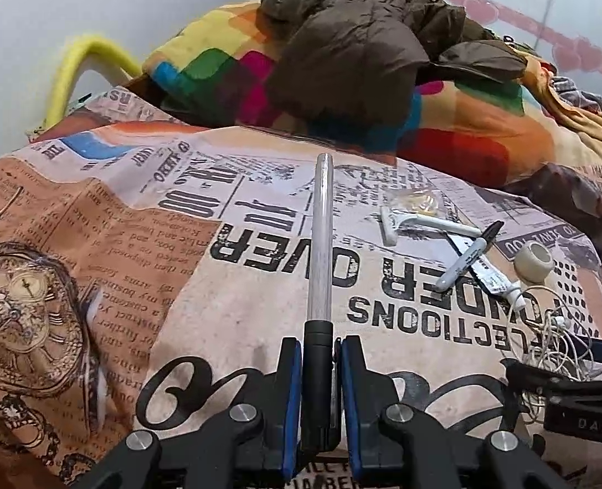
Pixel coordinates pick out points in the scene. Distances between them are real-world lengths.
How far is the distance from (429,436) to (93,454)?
0.26 m

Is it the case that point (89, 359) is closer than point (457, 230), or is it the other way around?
point (89, 359)

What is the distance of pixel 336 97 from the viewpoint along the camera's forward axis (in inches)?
15.69

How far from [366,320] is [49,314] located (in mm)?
241

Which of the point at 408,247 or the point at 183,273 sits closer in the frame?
the point at 183,273

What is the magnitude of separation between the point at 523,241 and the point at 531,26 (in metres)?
2.03

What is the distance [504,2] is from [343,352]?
2255mm

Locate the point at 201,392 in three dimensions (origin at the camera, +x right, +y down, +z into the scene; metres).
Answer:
(-0.063, 0.091, 0.191)

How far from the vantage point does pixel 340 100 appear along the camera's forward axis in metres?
0.40

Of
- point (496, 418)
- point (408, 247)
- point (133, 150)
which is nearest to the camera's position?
point (496, 418)

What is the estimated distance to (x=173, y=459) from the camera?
2.51 inches

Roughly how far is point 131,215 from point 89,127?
11.76 inches

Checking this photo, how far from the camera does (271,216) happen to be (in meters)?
0.30

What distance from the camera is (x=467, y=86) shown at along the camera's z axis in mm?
456

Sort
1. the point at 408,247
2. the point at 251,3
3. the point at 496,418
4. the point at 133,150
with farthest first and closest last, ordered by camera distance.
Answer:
the point at 251,3 > the point at 133,150 > the point at 408,247 > the point at 496,418

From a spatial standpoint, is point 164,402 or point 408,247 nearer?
point 164,402

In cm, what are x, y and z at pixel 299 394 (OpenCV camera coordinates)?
(-0.1, 4.2, 9.0)

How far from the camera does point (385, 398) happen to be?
0.275 ft

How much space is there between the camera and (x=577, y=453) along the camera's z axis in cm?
15.2

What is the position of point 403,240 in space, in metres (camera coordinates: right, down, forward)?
(0.092, -0.004, 0.297)

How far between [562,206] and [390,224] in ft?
1.13

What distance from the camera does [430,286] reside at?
26.1 centimetres

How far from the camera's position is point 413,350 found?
0.713ft
